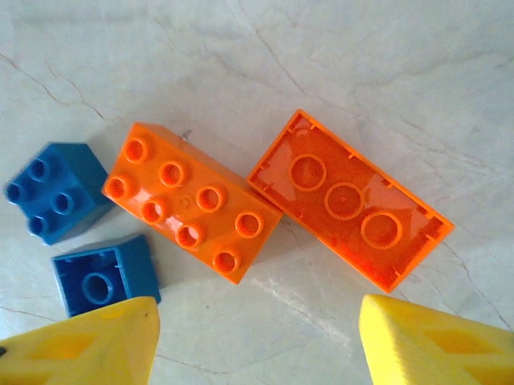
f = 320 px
[request] If the stud-up blue lego at <56, 192> were shoved straight away from the orange two-by-four studded plastic brick at <357, 210>, which way would it slide in the camera's view, right or left?
[reply] Left.
[request] Would sliding the stud-up blue lego at <56, 192> a little leftward in the image bring it nearer to the orange two-by-four studded plastic brick at <357, 210>?
[reply] No.
